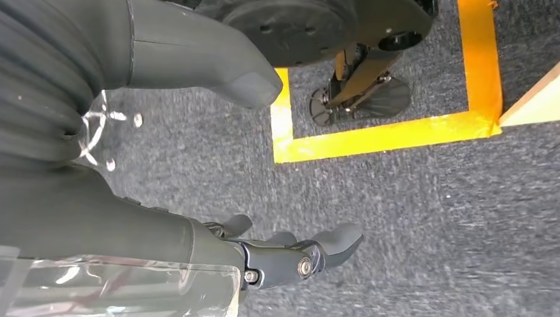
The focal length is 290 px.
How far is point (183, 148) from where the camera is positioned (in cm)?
95.6

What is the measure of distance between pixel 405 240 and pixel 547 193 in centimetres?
27.7

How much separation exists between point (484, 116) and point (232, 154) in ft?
2.07

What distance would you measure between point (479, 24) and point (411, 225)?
0.46 m

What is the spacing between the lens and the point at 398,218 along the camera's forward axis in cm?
65.8

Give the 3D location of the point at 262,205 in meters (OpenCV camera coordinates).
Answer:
(-0.048, 0.131, 0.813)

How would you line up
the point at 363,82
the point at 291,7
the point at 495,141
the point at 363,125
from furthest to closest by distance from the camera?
the point at 363,125 > the point at 495,141 > the point at 363,82 > the point at 291,7

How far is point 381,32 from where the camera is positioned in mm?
316

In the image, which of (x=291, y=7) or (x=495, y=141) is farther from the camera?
(x=495, y=141)

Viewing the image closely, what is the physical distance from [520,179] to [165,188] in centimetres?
95.3

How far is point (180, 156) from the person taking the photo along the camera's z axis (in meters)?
0.96

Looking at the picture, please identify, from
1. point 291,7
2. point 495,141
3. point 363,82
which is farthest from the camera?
point 495,141

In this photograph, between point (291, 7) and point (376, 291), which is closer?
point (291, 7)

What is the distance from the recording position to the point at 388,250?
2.170 ft

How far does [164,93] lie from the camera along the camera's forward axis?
3.322 ft

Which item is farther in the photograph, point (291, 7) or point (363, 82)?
point (363, 82)

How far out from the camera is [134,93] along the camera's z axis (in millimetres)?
1080

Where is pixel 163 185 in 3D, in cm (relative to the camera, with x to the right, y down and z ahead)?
(-39.2, 9.2, 98.3)

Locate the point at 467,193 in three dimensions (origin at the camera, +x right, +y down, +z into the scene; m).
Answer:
(0.394, 0.073, 0.605)

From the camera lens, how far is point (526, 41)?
0.59 metres

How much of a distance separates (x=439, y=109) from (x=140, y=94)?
968 millimetres

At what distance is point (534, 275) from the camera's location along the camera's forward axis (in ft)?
1.80

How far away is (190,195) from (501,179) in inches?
32.00
